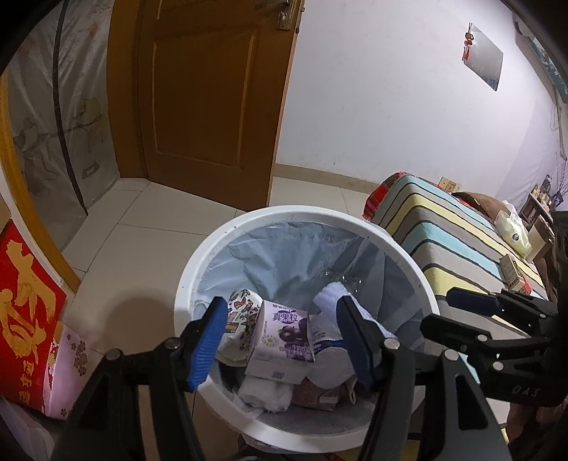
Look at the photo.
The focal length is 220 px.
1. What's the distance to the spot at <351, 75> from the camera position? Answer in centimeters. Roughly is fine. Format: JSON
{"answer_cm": 84}
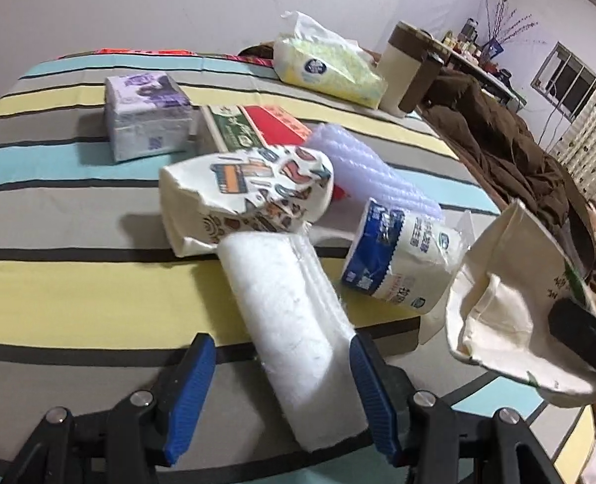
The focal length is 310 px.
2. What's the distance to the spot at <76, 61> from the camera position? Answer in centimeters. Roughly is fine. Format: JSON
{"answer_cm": 24}
